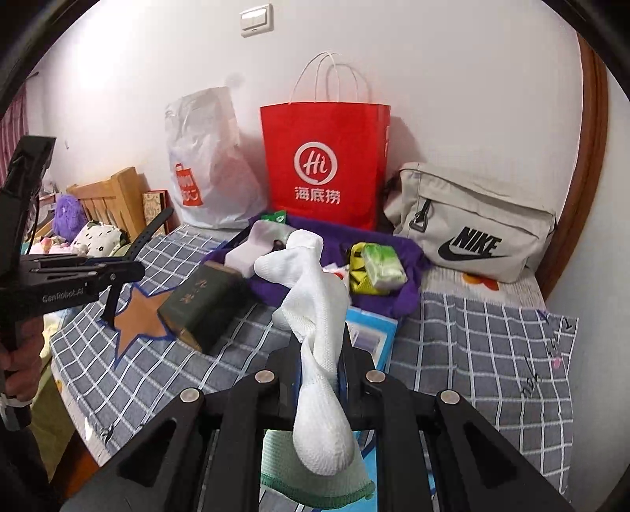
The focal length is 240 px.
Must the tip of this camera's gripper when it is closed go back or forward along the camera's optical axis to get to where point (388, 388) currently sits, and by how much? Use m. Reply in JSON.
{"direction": "back", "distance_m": 0.058}

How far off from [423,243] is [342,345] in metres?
0.38

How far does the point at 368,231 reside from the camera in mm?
458

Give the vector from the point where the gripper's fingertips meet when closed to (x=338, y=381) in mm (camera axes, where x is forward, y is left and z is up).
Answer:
(-44, -6, -7)

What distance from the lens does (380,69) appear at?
363 mm

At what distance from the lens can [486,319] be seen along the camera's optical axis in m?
0.33

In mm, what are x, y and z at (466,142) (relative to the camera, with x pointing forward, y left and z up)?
(394, -310, 266)

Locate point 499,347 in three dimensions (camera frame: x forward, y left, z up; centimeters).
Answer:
(28.3, -27.5, -12.1)

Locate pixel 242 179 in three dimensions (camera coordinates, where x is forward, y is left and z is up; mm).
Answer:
(480, 168, 191)

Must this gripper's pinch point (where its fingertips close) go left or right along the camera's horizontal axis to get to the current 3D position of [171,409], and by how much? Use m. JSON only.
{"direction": "left", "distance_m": 0.047}

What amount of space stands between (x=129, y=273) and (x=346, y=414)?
19.6cm

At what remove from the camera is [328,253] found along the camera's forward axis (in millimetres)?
457

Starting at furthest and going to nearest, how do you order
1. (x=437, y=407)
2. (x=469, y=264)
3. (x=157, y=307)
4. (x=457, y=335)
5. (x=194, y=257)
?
(x=194, y=257) > (x=469, y=264) > (x=157, y=307) > (x=457, y=335) > (x=437, y=407)

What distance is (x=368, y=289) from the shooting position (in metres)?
0.37

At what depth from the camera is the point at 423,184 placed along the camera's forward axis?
0.39 metres

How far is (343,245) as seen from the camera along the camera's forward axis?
0.47 m

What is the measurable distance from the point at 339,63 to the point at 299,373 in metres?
0.56

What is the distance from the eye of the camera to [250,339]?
319mm

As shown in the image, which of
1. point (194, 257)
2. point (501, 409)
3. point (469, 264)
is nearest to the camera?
point (501, 409)

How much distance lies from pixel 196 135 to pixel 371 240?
0.41 m

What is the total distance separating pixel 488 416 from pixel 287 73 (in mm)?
723

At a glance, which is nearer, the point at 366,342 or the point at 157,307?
the point at 366,342

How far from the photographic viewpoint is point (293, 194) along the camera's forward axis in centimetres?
48.7

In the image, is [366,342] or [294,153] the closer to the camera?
[366,342]

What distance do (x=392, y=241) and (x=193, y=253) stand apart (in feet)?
1.36

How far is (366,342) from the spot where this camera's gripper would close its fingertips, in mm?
135

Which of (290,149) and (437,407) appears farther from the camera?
(290,149)
